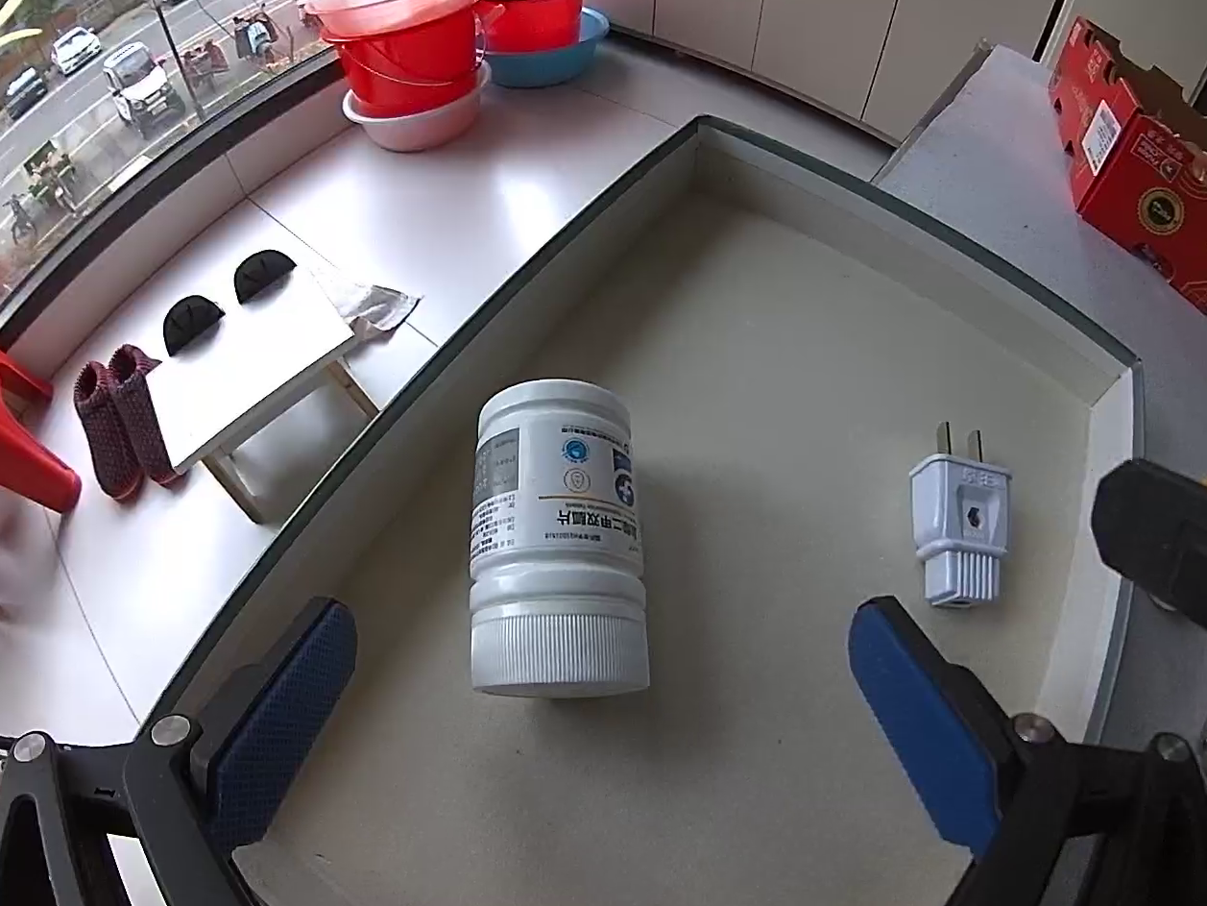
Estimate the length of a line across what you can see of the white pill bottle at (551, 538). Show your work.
Physical size ≈ 3.7 cm
Edge pixels: (470, 540), (642, 536)
Size in pixels = sqrt((642 - 470)^2 + (540 - 536)^2) = 172 px
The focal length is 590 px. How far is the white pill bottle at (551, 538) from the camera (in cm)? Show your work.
Distance from the camera = focal length * physical size / size in pixels = 590 * 3.7 / 172 = 12.7 cm
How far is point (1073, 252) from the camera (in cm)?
23.9
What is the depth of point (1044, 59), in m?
0.678
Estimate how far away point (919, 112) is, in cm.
97.0
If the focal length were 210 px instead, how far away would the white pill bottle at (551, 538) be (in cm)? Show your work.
Distance from the camera = focal length * physical size / size in pixels = 210 * 3.7 / 172 = 4.5 cm
